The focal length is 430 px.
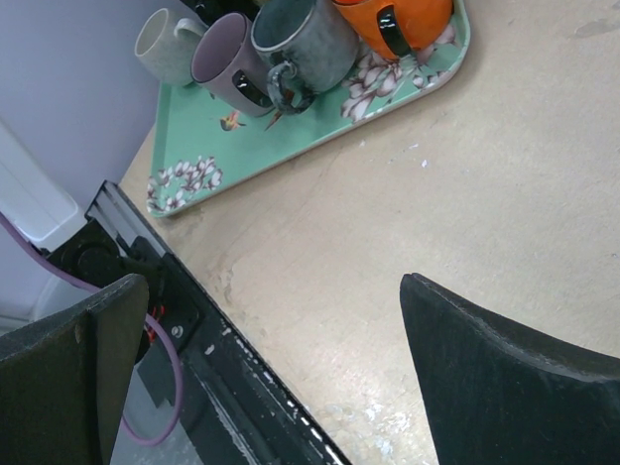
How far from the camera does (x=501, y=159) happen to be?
34.1 cm

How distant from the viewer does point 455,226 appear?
1.130ft

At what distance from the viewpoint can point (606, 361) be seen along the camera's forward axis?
0.078 metres

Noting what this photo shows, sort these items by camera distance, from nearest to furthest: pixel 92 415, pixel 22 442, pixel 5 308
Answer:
pixel 22 442 < pixel 92 415 < pixel 5 308

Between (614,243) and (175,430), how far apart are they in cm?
41.7

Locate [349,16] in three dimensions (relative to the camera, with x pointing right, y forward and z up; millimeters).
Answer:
(34, 379, 188)

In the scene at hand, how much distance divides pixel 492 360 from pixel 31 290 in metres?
0.829

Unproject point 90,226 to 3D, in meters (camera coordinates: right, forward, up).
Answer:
(-0.225, 0.425, 0.006)

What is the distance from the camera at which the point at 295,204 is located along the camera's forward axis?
1.485 feet

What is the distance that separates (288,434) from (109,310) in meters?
0.298

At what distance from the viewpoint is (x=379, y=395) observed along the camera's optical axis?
33.6 centimetres

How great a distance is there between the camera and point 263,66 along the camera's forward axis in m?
0.453

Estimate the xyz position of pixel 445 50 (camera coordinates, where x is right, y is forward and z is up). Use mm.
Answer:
(121, 398, 164)

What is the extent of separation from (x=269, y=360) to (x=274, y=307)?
0.166ft

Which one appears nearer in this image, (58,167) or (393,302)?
(393,302)

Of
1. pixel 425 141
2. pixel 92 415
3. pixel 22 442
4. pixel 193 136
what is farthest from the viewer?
pixel 193 136

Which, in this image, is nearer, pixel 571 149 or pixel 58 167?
pixel 571 149

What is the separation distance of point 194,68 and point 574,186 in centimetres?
39.0

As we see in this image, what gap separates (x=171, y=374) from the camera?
18.43 inches

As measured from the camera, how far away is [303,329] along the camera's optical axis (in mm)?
395

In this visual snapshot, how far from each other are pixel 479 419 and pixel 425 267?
0.852 feet

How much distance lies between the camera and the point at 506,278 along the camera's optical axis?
311 millimetres

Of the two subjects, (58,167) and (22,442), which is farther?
(58,167)
